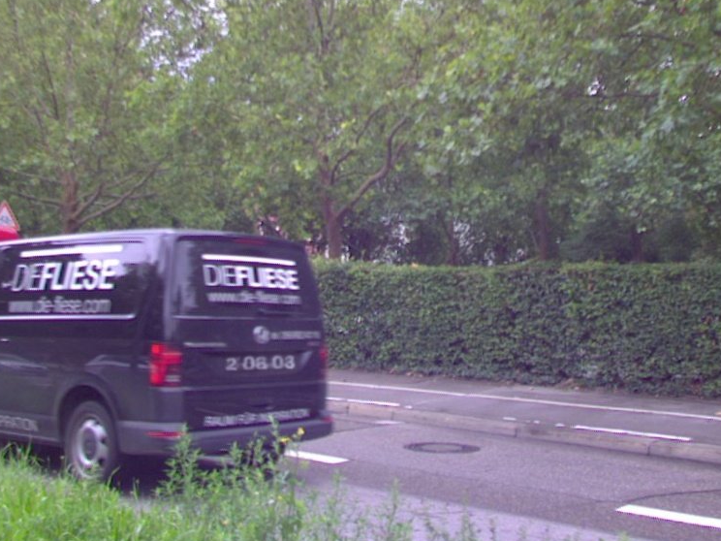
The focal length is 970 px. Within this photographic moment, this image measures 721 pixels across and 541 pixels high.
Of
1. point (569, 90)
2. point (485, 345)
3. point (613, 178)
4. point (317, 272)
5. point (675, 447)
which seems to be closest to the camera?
point (317, 272)

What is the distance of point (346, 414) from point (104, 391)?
1774 mm

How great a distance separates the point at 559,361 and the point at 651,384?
1479 millimetres

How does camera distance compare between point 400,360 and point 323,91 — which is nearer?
point 400,360

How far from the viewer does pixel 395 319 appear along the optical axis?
7302 millimetres

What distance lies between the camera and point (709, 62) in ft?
38.2

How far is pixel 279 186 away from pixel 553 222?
3676cm

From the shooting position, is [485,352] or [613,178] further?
[613,178]

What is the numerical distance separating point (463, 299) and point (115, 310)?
9.83m

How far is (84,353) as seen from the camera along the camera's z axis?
7.35 meters

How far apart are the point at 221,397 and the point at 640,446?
5.37 metres

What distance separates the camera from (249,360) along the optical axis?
20.6 feet

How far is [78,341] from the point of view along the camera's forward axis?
23.9 feet

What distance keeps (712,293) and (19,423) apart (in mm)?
9063

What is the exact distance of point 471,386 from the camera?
1492cm

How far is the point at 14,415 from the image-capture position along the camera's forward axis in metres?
7.91

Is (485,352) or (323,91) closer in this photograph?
(485,352)

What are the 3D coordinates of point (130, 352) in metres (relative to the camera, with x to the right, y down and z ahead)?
(-1.62, 0.56, 6.85)

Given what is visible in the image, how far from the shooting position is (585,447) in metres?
10.3

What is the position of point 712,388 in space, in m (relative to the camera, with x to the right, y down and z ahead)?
(4.77, 1.55, 12.99)

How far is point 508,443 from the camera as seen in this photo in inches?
414

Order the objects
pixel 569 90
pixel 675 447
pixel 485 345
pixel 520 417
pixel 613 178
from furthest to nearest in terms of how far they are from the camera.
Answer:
1. pixel 613 178
2. pixel 485 345
3. pixel 569 90
4. pixel 520 417
5. pixel 675 447

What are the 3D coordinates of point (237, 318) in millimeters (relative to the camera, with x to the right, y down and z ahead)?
(-799, 303, 6315)
